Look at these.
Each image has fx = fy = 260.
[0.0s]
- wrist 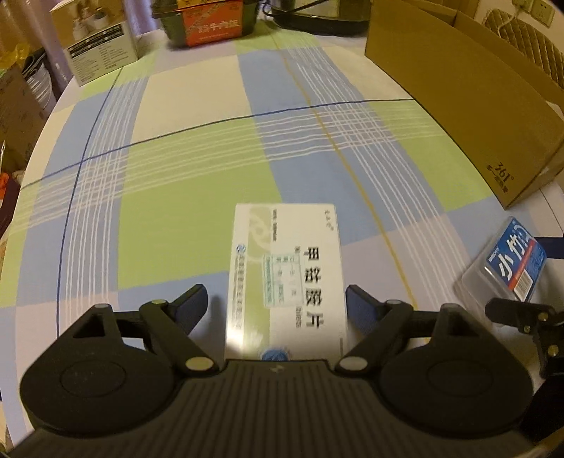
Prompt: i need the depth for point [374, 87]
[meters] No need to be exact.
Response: 0.31

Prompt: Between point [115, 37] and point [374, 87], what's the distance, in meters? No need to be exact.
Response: 0.44

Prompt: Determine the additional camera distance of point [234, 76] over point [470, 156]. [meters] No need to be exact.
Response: 0.08

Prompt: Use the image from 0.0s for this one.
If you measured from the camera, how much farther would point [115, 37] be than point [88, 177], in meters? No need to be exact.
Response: 0.07

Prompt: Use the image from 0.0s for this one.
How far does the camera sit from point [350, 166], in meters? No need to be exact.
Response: 0.24

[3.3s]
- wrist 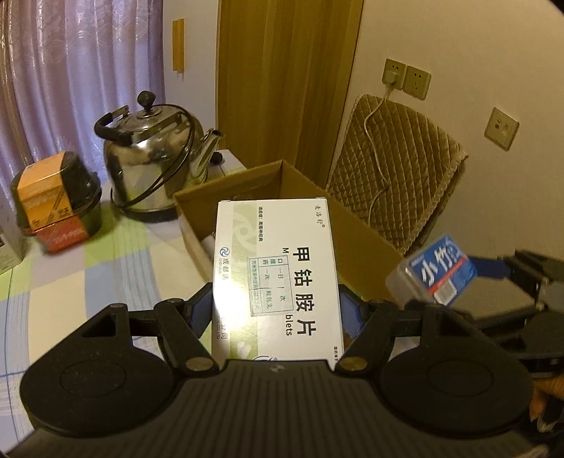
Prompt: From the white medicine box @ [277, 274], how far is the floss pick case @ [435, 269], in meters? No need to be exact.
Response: 0.12

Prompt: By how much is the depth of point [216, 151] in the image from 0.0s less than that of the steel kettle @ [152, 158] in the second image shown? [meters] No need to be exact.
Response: 0.18

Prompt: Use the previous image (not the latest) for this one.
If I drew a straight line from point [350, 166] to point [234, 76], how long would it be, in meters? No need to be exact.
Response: 0.21

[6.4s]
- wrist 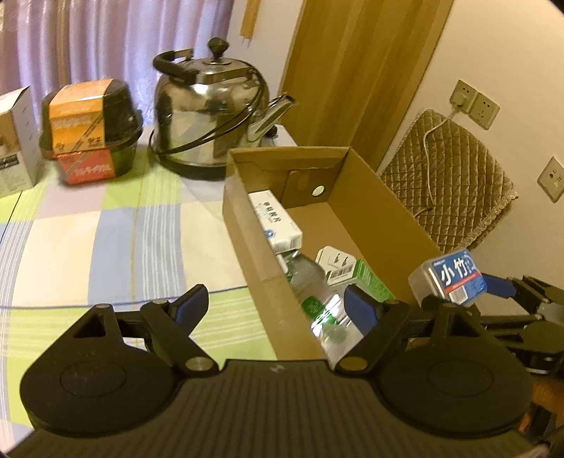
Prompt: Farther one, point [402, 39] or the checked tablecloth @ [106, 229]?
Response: point [402, 39]

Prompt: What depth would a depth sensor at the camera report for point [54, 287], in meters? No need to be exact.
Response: 0.27

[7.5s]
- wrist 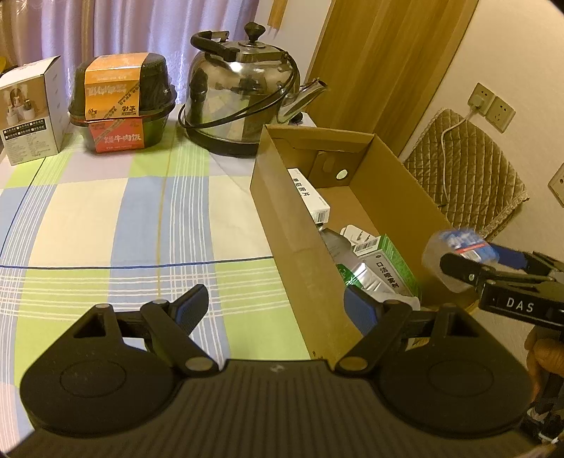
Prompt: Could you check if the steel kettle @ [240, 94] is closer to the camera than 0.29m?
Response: no

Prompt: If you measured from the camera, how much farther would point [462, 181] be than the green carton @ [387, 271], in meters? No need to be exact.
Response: 0.34

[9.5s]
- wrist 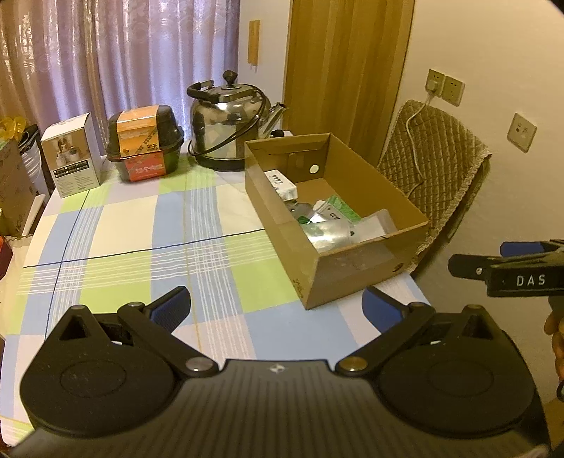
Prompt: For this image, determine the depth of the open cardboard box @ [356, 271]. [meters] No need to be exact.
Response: 0.37

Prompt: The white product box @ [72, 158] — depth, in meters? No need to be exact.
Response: 0.50

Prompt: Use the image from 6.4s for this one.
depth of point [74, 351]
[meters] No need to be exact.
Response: 0.05

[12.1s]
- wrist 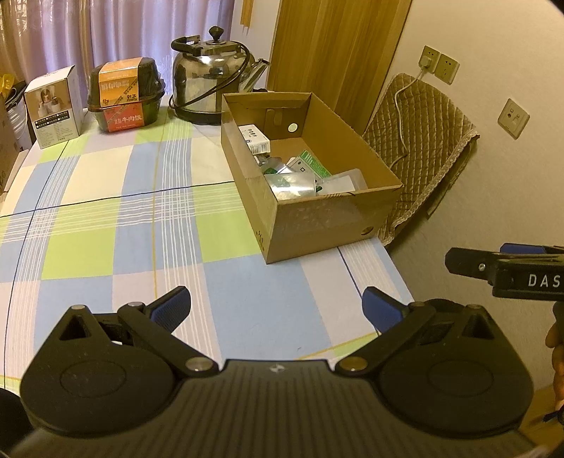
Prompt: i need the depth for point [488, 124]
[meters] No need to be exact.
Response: 0.55

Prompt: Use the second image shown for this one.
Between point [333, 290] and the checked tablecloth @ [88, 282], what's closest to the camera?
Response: point [333, 290]

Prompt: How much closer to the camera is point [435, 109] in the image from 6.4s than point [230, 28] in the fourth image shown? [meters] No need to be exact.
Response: 0.38

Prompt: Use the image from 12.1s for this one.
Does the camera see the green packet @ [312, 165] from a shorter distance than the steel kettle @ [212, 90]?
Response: yes

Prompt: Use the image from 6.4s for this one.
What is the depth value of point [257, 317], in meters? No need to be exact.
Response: 0.33

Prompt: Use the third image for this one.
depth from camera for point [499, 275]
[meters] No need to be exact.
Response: 0.56

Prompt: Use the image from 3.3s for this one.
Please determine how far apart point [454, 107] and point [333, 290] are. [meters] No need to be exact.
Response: 0.73

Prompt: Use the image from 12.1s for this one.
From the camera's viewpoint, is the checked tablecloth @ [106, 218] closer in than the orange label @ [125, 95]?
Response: yes

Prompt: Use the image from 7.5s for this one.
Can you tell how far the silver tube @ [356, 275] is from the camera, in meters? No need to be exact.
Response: 0.27

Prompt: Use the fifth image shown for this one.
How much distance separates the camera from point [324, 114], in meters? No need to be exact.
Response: 0.90

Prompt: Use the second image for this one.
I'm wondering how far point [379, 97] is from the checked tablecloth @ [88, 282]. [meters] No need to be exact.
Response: 0.92

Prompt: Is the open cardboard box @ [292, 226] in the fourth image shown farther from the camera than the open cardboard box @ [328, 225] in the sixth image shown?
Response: no

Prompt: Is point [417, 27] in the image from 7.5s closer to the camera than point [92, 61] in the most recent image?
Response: yes

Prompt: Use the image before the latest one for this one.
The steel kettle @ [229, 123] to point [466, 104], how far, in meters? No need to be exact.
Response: 0.75

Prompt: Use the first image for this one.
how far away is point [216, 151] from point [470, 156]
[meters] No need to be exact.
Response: 0.29

